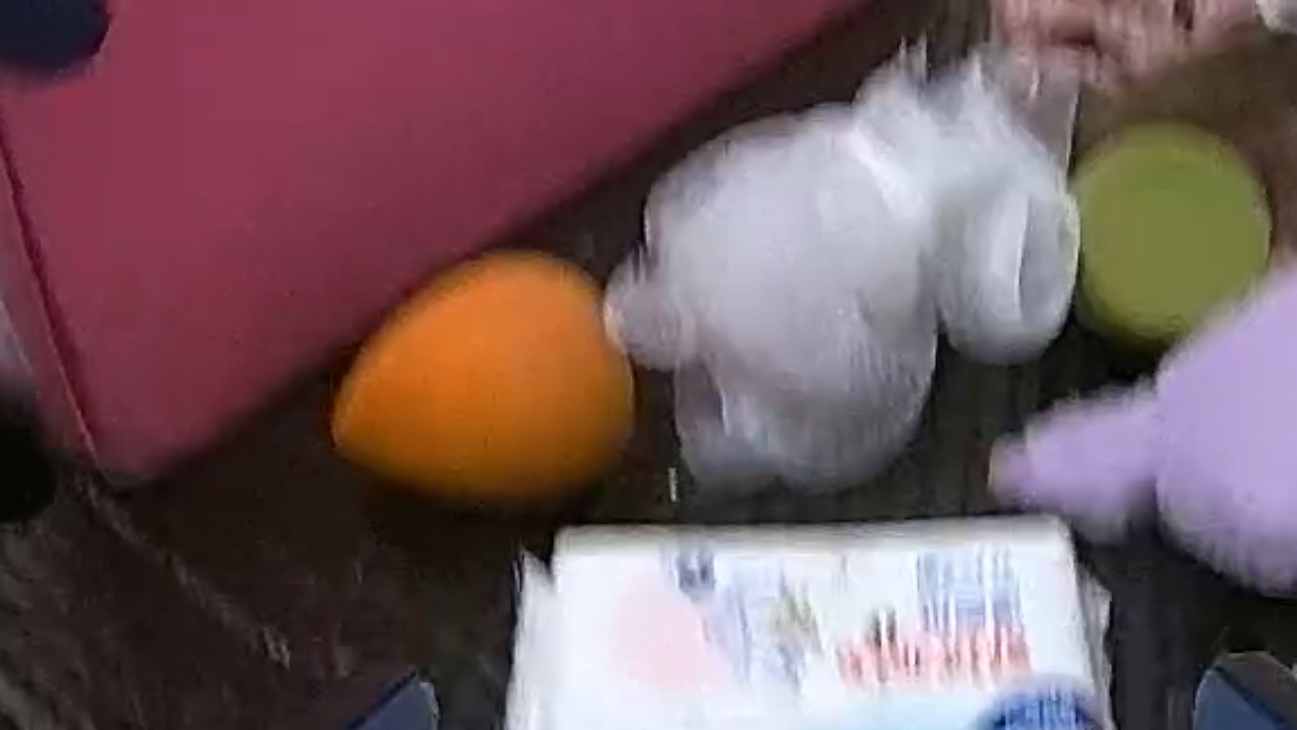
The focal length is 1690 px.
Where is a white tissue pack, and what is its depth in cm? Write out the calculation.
Pixel: (823, 676)
Edge pixels: (507, 689), (1108, 672)
Apparent size = sqrt((1108 - 507)^2 + (689 - 672)^2) = 601 px
Actual size ≈ 8.5 cm
Distance from the camera = focal length * actual size / apparent size = 1690 * 8.5 / 601 = 23.9 cm
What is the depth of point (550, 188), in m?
0.376
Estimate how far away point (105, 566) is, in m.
0.278
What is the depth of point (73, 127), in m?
0.268
